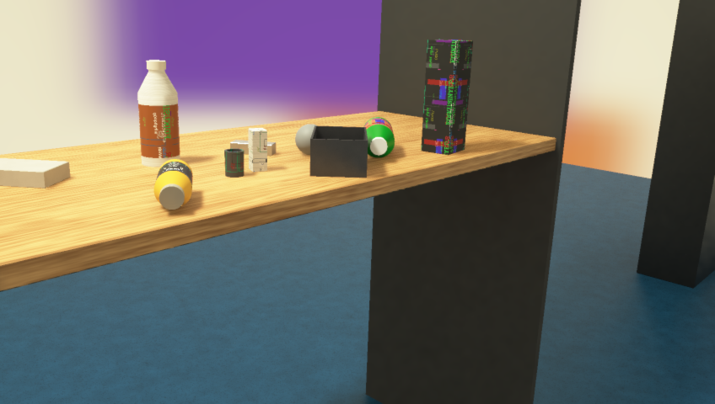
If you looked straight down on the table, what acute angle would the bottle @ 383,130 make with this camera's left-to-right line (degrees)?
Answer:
About 89 degrees.
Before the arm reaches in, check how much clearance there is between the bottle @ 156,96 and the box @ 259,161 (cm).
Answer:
About 12.1 cm.
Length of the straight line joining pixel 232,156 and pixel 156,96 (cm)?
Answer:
About 16.4 cm.
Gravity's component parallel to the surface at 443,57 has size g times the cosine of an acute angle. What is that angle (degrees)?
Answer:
About 0 degrees.
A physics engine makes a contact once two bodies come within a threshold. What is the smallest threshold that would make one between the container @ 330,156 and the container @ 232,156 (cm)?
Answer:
About 10.3 cm.
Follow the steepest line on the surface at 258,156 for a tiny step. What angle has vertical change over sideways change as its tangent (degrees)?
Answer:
About 90 degrees.
